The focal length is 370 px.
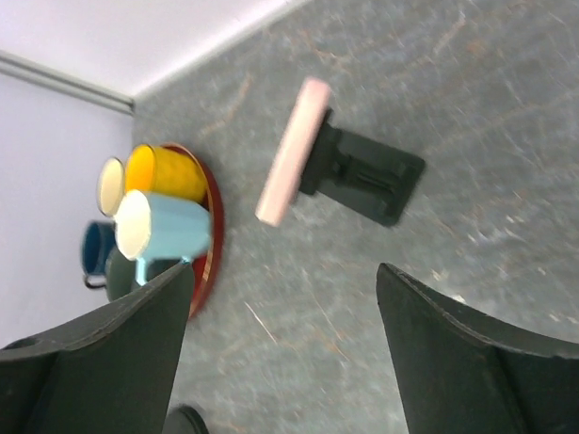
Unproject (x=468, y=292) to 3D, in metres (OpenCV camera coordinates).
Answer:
(0.143, 0.060, 0.293)

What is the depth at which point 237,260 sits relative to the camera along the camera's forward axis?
479 mm

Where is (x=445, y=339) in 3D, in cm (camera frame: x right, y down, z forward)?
(3.6, 2.8, 8.4)

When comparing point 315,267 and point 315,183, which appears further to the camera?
point 315,267

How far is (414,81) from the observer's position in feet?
1.134

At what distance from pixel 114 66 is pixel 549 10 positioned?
0.654m

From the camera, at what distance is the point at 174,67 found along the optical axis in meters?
0.658

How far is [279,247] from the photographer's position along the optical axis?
0.434 meters

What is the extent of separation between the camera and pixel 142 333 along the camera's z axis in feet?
0.314

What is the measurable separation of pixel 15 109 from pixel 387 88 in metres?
0.652

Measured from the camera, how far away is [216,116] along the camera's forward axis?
1.796 feet

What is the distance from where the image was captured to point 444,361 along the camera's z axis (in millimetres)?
85

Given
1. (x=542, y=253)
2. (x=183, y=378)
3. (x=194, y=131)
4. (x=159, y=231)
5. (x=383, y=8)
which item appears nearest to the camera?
(x=542, y=253)

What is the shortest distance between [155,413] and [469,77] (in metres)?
0.333

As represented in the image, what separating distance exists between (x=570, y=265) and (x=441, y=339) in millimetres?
229

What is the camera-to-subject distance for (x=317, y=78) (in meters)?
0.425

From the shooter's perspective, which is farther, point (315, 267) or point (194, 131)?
point (194, 131)

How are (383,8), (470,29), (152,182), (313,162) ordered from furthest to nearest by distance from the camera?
1. (152,182)
2. (383,8)
3. (470,29)
4. (313,162)

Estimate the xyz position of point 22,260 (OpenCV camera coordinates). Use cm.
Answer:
(-46.8, 7.6, 63.6)

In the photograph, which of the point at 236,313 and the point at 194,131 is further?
the point at 194,131

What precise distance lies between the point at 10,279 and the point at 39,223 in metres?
0.104

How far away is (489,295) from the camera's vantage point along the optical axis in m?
0.283

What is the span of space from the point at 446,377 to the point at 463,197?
0.252 metres
